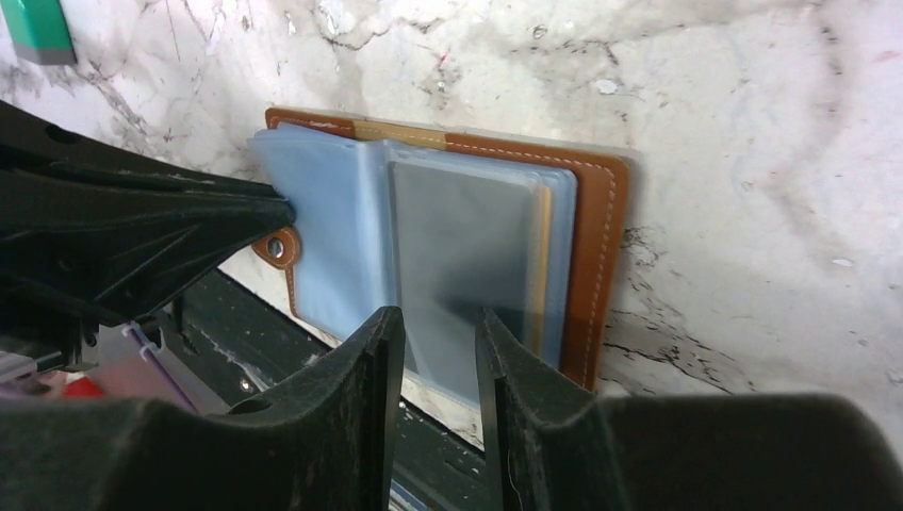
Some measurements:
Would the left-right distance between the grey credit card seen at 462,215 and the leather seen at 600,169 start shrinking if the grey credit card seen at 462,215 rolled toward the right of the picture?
yes
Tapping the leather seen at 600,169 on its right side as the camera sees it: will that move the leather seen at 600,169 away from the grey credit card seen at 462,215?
no
